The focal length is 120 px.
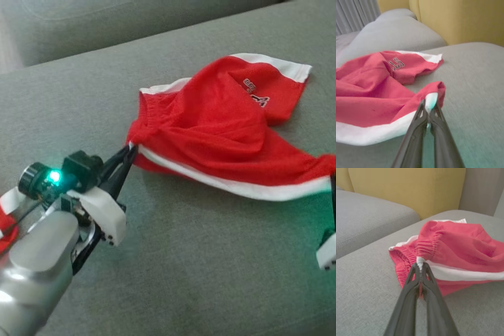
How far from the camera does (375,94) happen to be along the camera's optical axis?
0.583 feet

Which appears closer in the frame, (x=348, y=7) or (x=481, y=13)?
(x=481, y=13)

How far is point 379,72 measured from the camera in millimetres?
187

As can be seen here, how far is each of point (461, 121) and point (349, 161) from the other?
15.1cm

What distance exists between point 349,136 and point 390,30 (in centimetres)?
74.2

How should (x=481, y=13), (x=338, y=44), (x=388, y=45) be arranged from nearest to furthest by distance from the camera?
(x=481, y=13) < (x=388, y=45) < (x=338, y=44)

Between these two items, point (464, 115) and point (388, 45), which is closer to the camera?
point (464, 115)

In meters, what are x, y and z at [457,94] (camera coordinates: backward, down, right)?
(-0.193, 0.018, 0.064)

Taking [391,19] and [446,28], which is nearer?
[446,28]

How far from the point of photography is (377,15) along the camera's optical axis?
3160 millimetres

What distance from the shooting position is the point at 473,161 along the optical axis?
11.6 centimetres

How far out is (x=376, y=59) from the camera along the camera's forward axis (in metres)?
0.217

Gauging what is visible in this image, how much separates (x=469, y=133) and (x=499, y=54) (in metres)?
0.262

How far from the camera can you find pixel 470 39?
1.707ft

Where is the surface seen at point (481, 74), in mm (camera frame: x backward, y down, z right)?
(-231, -20, 126)

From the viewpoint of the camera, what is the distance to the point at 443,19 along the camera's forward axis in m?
0.626

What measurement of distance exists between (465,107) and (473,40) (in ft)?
1.499

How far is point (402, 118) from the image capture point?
0.114m

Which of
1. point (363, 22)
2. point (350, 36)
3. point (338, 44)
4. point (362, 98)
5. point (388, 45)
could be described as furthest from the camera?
point (363, 22)

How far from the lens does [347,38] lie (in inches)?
105.34

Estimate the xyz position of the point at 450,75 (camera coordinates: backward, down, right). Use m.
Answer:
(-0.242, -0.019, 0.064)

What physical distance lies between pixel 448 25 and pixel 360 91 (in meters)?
0.558

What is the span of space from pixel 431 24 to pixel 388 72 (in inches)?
33.36
